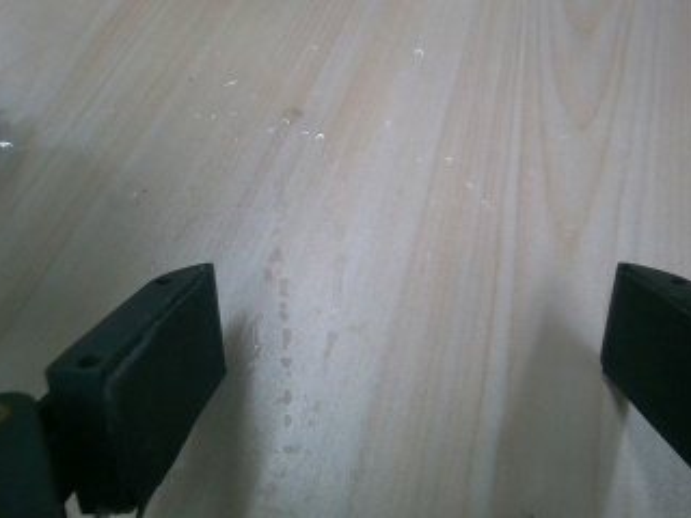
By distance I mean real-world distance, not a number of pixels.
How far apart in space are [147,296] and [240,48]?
106mm

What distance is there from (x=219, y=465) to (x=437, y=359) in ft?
0.161

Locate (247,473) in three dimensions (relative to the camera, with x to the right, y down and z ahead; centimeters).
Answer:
(-1.9, 4.2, 9.2)

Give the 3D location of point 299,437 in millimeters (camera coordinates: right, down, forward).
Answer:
(-9, 36, 94)

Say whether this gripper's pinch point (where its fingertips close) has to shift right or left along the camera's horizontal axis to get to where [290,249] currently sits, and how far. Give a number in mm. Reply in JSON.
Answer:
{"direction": "left", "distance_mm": 28}

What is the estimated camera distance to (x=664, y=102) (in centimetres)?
13.6

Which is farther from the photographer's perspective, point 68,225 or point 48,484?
point 68,225

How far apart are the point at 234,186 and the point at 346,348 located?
54 millimetres

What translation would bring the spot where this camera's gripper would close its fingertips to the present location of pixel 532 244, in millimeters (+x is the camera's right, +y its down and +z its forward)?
(31, -11, 1)

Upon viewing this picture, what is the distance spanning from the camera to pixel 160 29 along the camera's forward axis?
6.20 inches

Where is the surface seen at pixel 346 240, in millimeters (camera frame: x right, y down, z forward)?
(0, -5, 116)

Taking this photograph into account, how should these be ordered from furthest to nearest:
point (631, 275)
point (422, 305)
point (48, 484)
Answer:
point (422, 305) > point (631, 275) > point (48, 484)

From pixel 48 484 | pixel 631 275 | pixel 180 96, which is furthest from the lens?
pixel 180 96

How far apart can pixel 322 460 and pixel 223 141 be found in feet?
0.290

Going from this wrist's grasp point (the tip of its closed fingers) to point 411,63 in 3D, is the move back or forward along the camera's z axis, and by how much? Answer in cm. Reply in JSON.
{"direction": "forward", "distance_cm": 3.3}

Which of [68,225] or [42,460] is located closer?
[42,460]

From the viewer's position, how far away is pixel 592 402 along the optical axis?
0.312 feet

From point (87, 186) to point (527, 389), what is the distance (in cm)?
12.0

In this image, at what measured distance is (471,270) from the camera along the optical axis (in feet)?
0.364

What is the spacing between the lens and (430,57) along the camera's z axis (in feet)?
0.484

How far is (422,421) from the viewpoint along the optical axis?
0.095 metres

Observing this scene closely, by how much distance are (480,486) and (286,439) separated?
0.039 meters

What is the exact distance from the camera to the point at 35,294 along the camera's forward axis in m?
0.112

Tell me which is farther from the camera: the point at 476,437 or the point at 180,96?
the point at 180,96

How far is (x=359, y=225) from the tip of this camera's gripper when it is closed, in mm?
20

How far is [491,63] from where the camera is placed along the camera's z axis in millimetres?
145

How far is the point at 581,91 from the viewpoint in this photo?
0.454 ft
